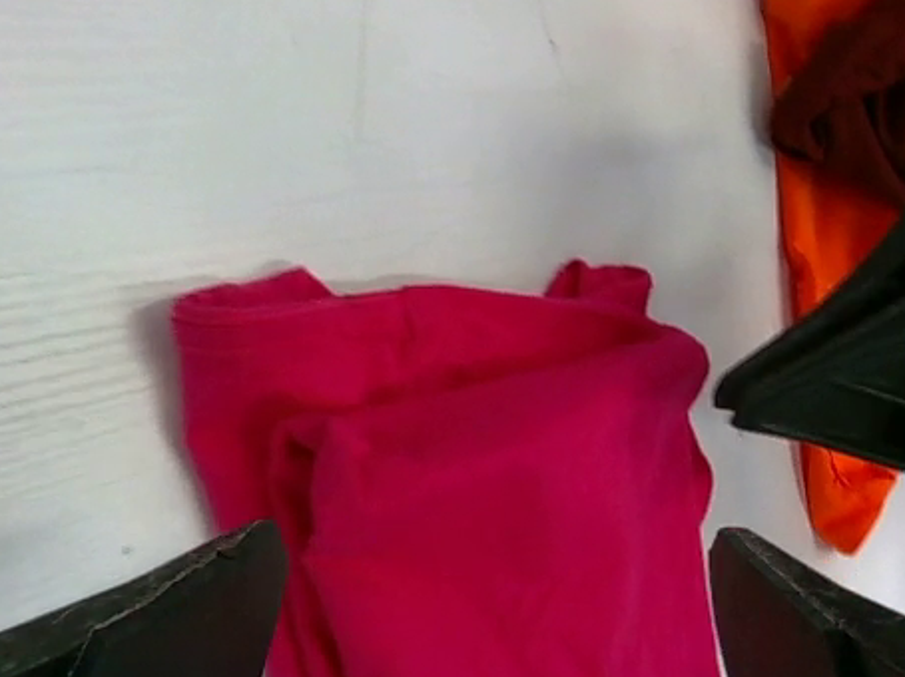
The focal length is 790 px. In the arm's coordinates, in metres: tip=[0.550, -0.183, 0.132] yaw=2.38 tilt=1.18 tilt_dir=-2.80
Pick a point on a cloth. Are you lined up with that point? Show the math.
Cloth: at (477, 568)
Going straight down, the gripper lands at: (220, 535)
Error right in the image ≈ 0.080 m
Error up in the image ≈ -0.012 m
Image right, in the arm's axes = (cos(yaw), sin(yaw)) = (cos(2.38), sin(2.38)) = (-0.724, 0.690)
Image up, in the arm's axes = (-sin(yaw), cos(yaw)) = (-0.690, -0.724)
Move = error right · image right + error up · image up = 0.080 · (-0.724, 0.690) + (-0.012) · (-0.690, -0.724) = (-0.050, 0.064) m
Target = tip + move = (0.550, -0.183) + (-0.050, 0.064) = (0.500, -0.119) m
Length of the move = √((-0.050)² + 0.064²) = 0.081 m
Lined up (within 0.02 m)? 0.081 ≥ 0.02, so no
